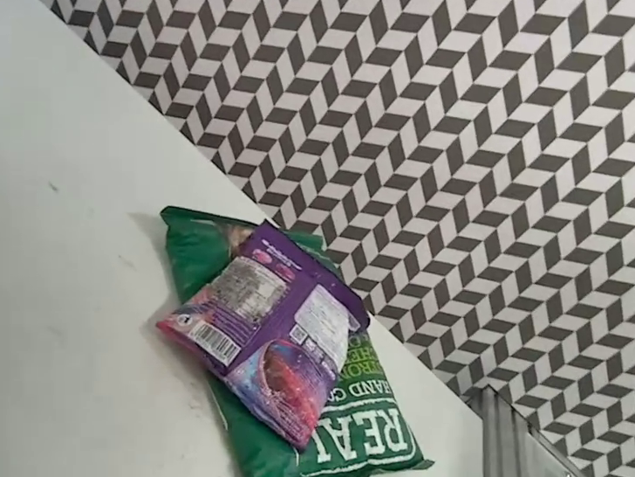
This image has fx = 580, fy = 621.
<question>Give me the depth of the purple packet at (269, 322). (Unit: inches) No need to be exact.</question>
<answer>18 in</answer>
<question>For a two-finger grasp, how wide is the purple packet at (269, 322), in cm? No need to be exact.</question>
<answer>12 cm</answer>
